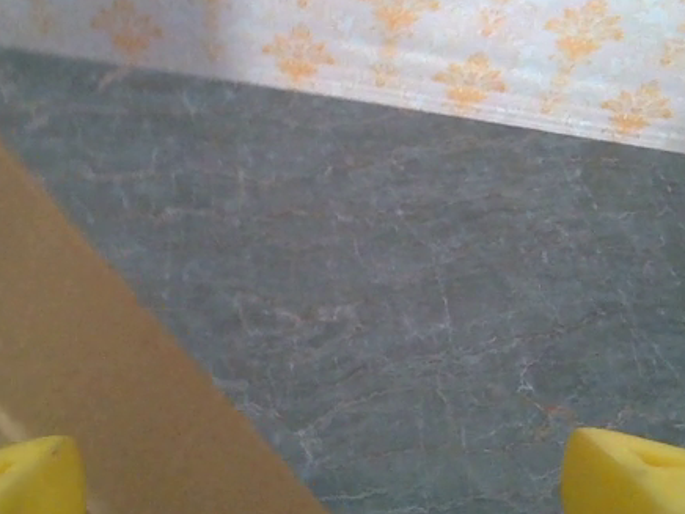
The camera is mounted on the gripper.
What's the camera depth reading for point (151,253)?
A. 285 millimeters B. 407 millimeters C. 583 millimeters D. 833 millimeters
B.
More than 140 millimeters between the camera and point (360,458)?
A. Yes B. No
A.
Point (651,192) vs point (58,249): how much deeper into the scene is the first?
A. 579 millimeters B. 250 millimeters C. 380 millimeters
C.
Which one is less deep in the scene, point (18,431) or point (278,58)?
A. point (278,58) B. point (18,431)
B.
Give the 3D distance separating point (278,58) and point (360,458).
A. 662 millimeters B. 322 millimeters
B.
